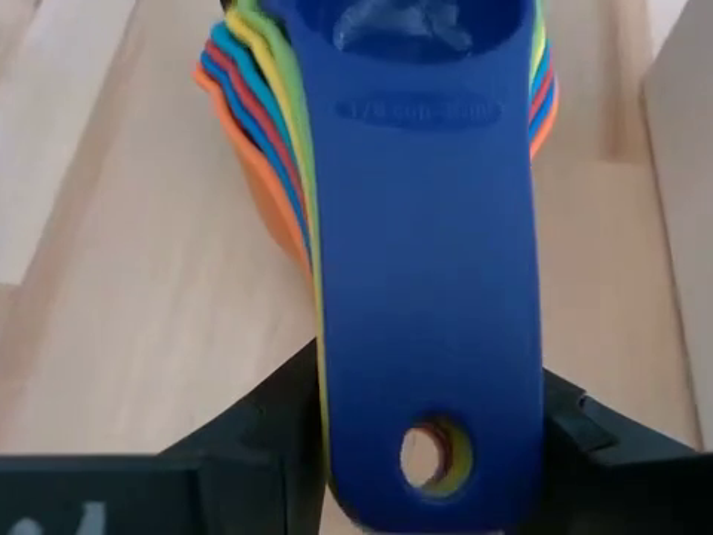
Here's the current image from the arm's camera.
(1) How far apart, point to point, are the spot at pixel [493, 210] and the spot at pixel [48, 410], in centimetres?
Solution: 16.3 centimeters
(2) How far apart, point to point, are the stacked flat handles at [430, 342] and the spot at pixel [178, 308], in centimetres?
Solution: 12.7 centimeters
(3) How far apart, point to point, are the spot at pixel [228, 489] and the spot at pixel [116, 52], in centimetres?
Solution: 23.5 centimeters
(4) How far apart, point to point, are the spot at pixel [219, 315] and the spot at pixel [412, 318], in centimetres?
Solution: 11.7 centimeters
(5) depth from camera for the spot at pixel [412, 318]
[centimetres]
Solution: 7.4 centimeters
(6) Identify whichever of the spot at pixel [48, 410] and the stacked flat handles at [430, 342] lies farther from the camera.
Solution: The spot at pixel [48, 410]
